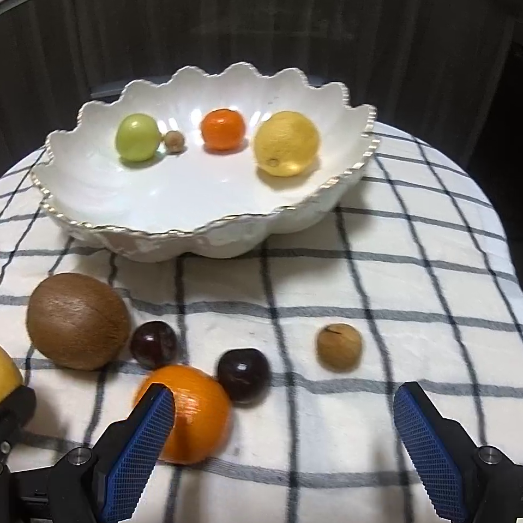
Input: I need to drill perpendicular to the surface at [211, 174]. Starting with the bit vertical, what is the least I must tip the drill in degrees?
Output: 3
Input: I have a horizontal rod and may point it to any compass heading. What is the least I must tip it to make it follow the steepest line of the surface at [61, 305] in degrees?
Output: 12
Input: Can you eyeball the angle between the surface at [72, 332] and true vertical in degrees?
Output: 56
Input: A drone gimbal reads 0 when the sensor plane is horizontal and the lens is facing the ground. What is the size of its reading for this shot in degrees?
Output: 42
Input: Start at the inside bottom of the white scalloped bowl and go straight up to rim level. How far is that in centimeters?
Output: 6
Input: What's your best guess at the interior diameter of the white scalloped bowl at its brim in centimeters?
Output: 27
